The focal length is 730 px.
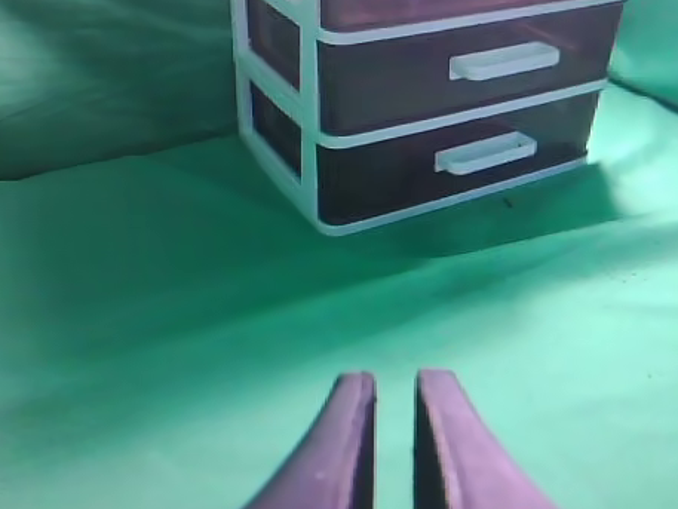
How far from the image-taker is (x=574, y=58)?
2.309 ft

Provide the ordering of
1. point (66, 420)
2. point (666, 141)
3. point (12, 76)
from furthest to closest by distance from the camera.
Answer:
1. point (666, 141)
2. point (12, 76)
3. point (66, 420)

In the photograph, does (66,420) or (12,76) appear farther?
(12,76)

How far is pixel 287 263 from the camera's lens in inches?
25.56

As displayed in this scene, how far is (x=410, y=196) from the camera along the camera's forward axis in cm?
70.8

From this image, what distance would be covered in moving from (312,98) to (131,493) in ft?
1.123

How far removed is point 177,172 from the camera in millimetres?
773

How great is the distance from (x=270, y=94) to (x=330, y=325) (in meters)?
0.260

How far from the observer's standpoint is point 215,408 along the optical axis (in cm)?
51.2

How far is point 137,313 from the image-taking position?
23.31 inches

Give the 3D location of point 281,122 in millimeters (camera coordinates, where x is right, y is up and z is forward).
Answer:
(-57, 131, 726)

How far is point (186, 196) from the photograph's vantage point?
736mm

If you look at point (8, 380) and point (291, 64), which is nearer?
point (8, 380)

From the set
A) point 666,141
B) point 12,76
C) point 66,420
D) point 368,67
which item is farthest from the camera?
point 666,141

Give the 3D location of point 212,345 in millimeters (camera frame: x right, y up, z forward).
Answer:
(-95, -68, 563)

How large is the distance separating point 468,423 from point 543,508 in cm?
2.0

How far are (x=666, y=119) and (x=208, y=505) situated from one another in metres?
0.735

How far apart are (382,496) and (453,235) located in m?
0.300

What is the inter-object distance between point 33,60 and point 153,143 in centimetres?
14.9

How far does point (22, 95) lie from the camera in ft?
2.394

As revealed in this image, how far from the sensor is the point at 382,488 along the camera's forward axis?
46.1 centimetres

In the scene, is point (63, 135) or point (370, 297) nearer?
point (370, 297)

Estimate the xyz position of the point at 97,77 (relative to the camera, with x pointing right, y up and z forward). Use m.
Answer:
(-0.244, 0.179, 0.755)
